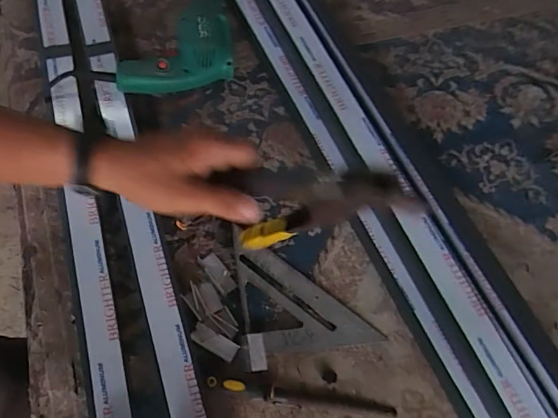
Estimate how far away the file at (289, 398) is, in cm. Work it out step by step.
Opposite edges: (206, 382), (397, 410)
Real size ≈ 22.9 cm
Apparent size = √((397 - 206)² + (410 - 382)²) = 193 px
Focal length ≈ 450 px
Depth = focal length · real size / apparent size = 450 · 22.9 / 193 = 53.4 cm
